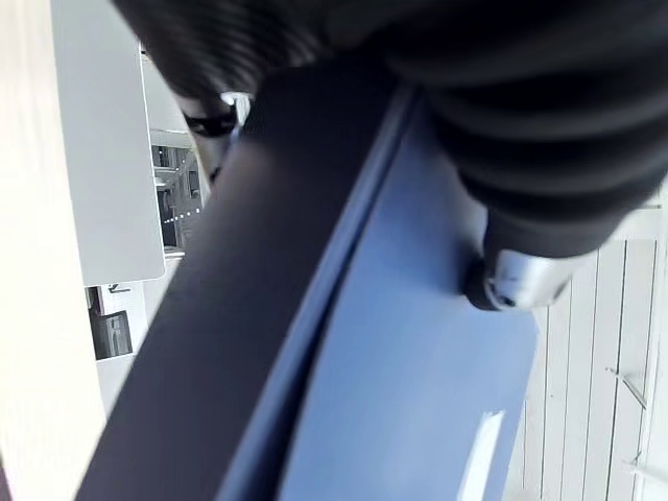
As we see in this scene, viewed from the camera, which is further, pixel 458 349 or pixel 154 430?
pixel 458 349

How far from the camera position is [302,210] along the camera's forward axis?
0.061 metres

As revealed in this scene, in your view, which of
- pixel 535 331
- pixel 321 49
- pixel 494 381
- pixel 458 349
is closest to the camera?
pixel 321 49

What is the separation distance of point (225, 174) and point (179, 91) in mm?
23

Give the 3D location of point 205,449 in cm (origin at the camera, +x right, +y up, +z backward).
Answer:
(-2.6, -3.5, -5.9)

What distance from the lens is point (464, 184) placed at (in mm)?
62

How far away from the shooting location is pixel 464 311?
0.312ft

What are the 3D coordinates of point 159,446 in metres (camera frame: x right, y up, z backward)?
(-0.037, -0.038, -0.063)

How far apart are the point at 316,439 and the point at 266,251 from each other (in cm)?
3.9

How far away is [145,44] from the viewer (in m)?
0.061

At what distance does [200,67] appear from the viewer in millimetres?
62

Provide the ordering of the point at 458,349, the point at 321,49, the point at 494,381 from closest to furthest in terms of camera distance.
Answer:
the point at 321,49
the point at 458,349
the point at 494,381

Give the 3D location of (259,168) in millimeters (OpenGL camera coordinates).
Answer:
(-17, 19, -66)

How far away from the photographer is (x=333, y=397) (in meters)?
0.064

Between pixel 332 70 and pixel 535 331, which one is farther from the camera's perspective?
pixel 535 331

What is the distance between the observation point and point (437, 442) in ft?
0.345

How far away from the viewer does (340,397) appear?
0.217 feet

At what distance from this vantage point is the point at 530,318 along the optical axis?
0.147m

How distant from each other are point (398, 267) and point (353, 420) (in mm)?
36

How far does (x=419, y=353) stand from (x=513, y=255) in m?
0.033

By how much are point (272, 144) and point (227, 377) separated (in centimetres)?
4.7

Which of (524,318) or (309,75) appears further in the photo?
(524,318)

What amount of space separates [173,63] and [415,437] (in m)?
0.112
